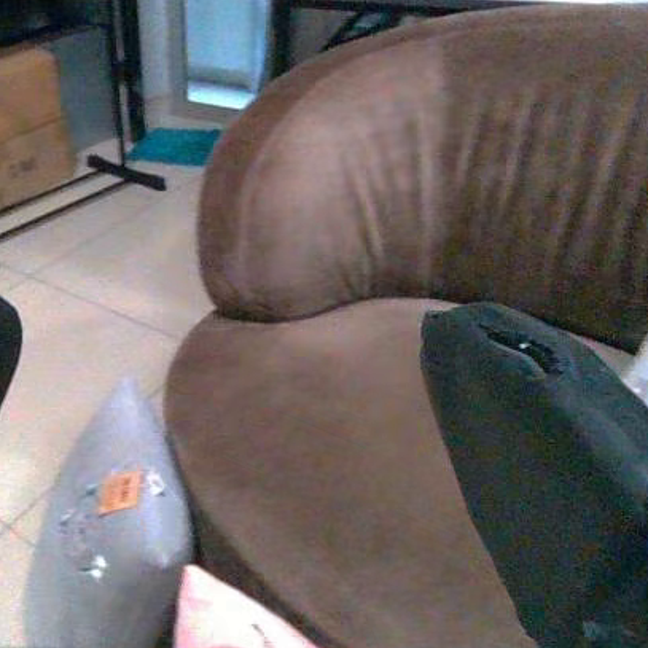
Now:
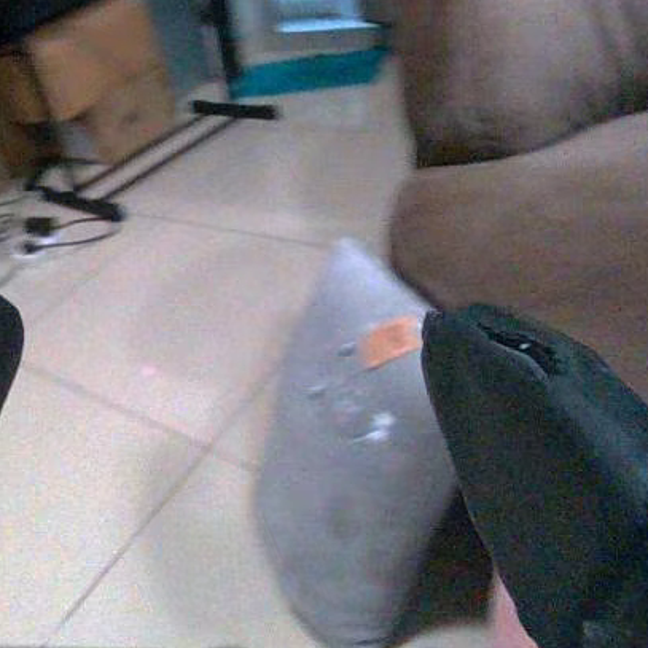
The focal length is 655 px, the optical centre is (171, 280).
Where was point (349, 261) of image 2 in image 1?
[120, 400]
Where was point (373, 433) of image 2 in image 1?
[93, 571]
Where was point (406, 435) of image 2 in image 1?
[113, 579]
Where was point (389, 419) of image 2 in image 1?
[104, 563]
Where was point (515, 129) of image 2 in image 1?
[283, 302]
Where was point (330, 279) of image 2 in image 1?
[102, 414]
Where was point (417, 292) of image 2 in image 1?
[166, 445]
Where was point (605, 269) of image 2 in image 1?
[291, 462]
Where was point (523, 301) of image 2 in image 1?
[228, 476]
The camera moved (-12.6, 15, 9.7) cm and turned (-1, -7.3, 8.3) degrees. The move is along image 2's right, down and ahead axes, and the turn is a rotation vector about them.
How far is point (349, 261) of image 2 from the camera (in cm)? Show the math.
Match in image 1: (120, 400)
Lens distortion: small
With the camera's turn undone = (120, 400) rotated by (1, 7.3, -8.3) degrees = (220, 388)
Disparity in x = 220 − 349 = -129 px
Pixels from centre = 220 − 171 = 49 px
Depth = (focal length × move right − pixels from centre × move ahead) / disparity = (655 × (-12.6) − 49 × 9.7) / (-129) = (-8253 − 475.3) / (-129) = -8728.3 / (-129) = 67.7 cm
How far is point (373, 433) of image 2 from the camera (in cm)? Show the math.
Match in image 1: (93, 571)
Lens distortion: small
With the camera's turn undone = (93, 571) rotated by (1, 7.3, -8.3) degrees = (218, 559)
Disparity in x = 218 − 373 = -155 px
Pixels from centre = 218 − 171 = 47 px
Depth = (focal length × move right − pixels from centre × move ahead) / disparity = (655 × (-12.6) − 47 × 9.7) / (-155) = (-8253 − 455.9) / (-155) = -8708.9 / (-155) = 56.2 cm
